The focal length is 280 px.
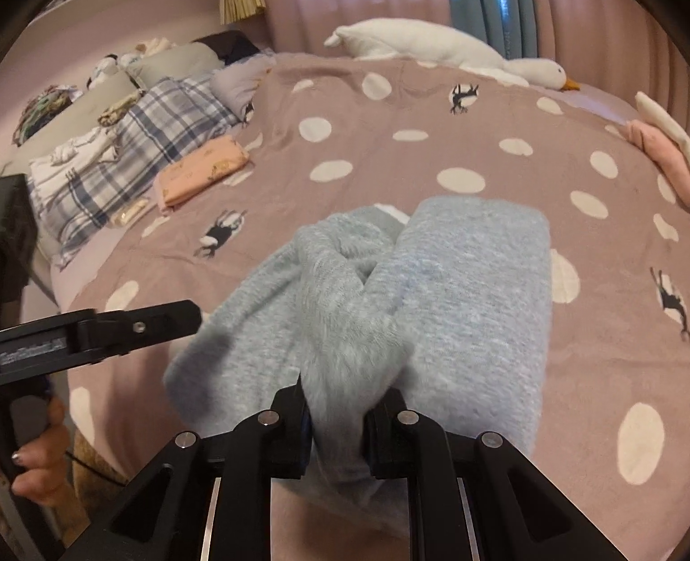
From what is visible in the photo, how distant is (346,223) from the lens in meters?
0.204

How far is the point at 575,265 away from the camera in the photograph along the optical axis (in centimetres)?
20.8

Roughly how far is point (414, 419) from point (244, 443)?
4.8cm

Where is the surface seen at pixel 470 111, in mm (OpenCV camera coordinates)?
(259, -353, 455)

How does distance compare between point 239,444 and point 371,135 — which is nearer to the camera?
point 239,444

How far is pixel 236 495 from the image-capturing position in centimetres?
4.3

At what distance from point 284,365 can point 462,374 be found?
86mm

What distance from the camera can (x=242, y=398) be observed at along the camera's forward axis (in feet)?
0.424

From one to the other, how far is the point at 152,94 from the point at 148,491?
1055mm

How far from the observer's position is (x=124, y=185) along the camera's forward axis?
21.79 inches

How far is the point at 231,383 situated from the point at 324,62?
0.720 meters

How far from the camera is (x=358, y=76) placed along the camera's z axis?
509mm

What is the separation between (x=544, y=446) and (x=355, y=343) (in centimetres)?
15.0

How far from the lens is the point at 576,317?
6.83 inches

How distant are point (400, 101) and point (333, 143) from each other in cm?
19.7

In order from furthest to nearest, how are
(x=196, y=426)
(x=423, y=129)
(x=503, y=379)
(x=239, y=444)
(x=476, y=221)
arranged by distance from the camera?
(x=423, y=129) > (x=476, y=221) > (x=196, y=426) > (x=503, y=379) > (x=239, y=444)

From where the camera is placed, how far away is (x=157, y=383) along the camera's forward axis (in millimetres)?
198

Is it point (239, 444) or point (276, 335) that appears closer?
point (239, 444)

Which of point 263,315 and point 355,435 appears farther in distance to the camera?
point 263,315

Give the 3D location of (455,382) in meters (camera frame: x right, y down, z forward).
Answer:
(0.048, 0.044, 0.107)

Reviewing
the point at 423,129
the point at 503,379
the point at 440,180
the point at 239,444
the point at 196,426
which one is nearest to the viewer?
the point at 239,444

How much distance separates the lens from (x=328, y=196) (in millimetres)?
357

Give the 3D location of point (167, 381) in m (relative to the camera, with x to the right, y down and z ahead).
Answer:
(-0.108, 0.060, 0.135)
